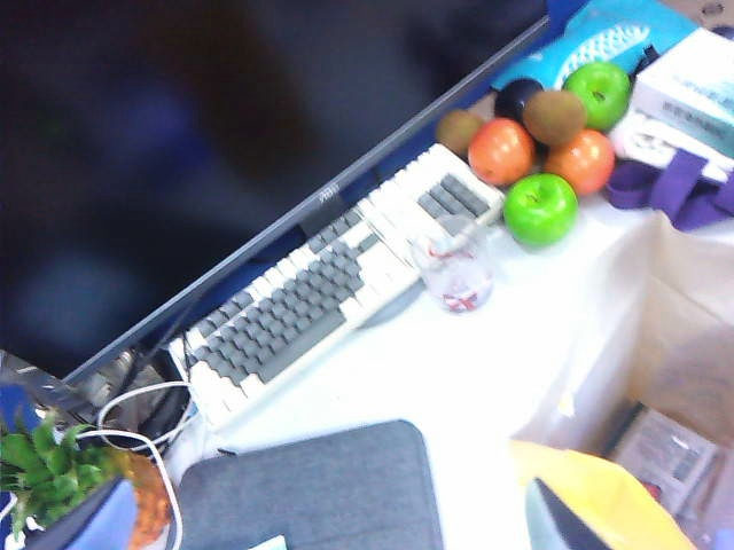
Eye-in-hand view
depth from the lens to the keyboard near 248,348 61.8 centimeters
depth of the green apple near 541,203 57.3 centimeters
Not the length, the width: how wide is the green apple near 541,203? 7.9 centimeters
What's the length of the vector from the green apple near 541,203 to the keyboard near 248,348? 37.6 centimeters
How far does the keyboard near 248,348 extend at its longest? 43.0 centimeters
